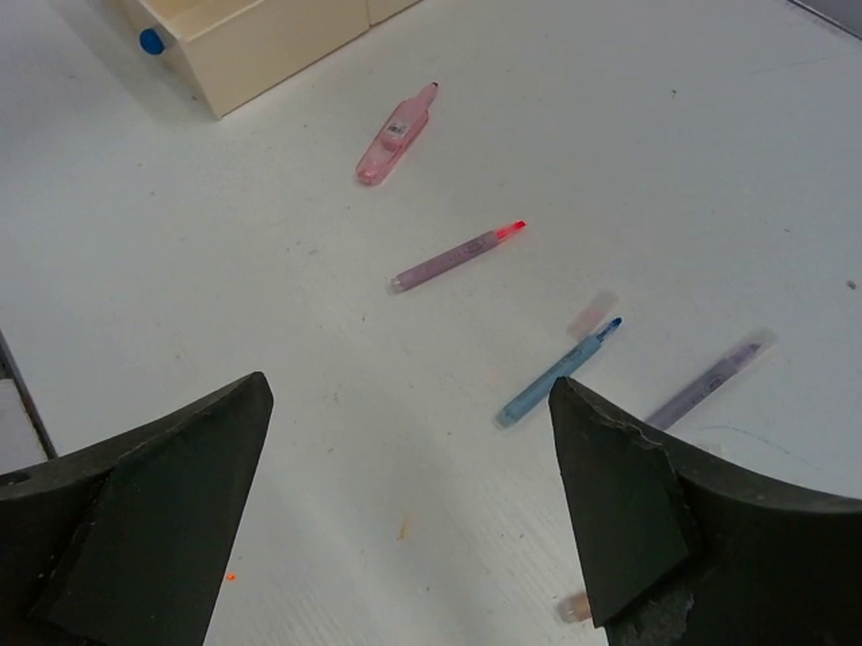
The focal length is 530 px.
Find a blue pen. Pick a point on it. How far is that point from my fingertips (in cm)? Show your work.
Where the fingertips would meet: at (409, 389), depth ≈ 14.9 cm
Blue pen: at (579, 355), depth ≈ 33.3 cm
Ahead = object depth - fingertip depth = 33.3 - 14.9 = 18.4 cm
Right of the fingertips ≈ 10.0 cm
Down from the fingertips ≈ -0.1 cm
Total distance = √(ahead² + right² + down²) = √(18.4² + 10.0² + (-0.1)²) = 20.9 cm
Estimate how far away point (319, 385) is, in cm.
33.5
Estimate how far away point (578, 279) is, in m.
0.365
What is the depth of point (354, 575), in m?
0.287
